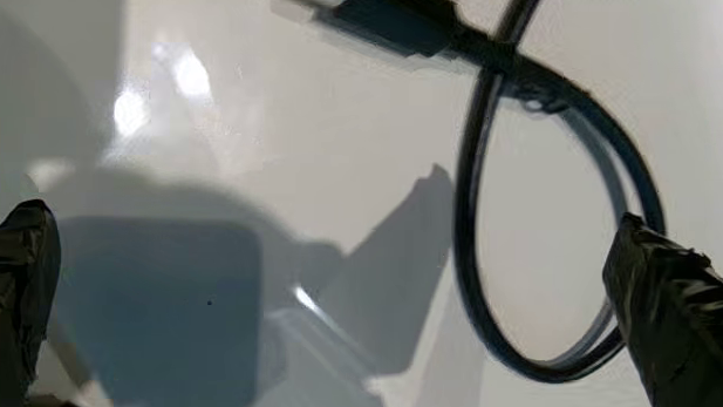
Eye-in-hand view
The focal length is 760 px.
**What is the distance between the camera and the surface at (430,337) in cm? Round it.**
I'd estimate 19 cm.

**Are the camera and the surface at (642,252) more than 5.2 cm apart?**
yes

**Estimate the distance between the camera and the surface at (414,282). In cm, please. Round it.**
Roughly 19 cm.

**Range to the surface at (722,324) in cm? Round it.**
Close to 11 cm.

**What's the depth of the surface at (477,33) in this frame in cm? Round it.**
The depth is 17 cm.

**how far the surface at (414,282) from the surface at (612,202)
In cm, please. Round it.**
~6 cm

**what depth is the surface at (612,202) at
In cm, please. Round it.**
Close to 20 cm.

